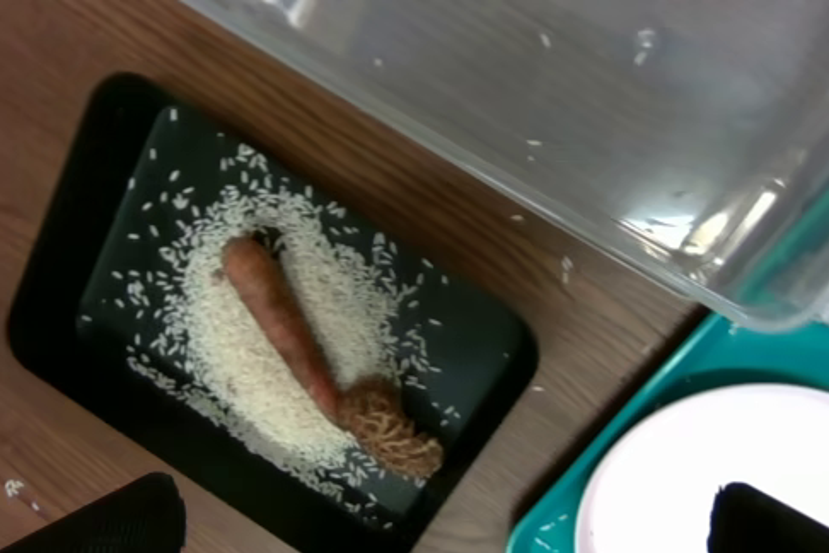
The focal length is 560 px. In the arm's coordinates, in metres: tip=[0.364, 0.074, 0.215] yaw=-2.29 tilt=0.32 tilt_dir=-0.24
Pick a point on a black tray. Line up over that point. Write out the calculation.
Black tray: pixel (65, 343)
Where the gripper would land: (506, 302)
Error right in the picture ≈ -0.276 m
Error up in the picture ≈ -0.034 m
Picture right, in the arm's axes = (cos(yaw), sin(yaw)) = (cos(-2.29), sin(-2.29)) = (-0.659, -0.752)
Picture up, in the arm's axes = (-sin(yaw), cos(yaw)) = (0.752, -0.659)
Move = error right · picture right + error up · picture up = -0.276 · (-0.659, -0.752) + (-0.034) · (0.752, -0.659) = (0.156, 0.230) m
Target = tip + move = (0.364, 0.074) + (0.156, 0.230) = (0.520, 0.304) m
Length of the move = √(0.156² + 0.230²) = 0.278 m
Already lined up (within 0.02 m)? 0.278 ≥ 0.02, so no
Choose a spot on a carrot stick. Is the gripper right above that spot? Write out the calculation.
Carrot stick: pixel (255, 273)
Where the gripper would land: (506, 302)
Error right in the picture ≈ -0.137 m
Error up in the picture ≈ 0.015 m
Picture right, in the arm's axes = (cos(yaw), sin(yaw)) = (cos(-2.29), sin(-2.29)) = (-0.659, -0.752)
Picture up, in the arm's axes = (-sin(yaw), cos(yaw)) = (0.752, -0.659)
Move = error right · picture right + error up · picture up = -0.137 · (-0.659, -0.752) + 0.015 · (0.752, -0.659) = (0.102, 0.093) m
Target = tip + move = (0.364, 0.074) + (0.102, 0.093) = (0.466, 0.167) m
Length of the move = √(0.102² + 0.093²) = 0.138 m
Lined up (within 0.02 m)? 0.138 ≥ 0.02, so no
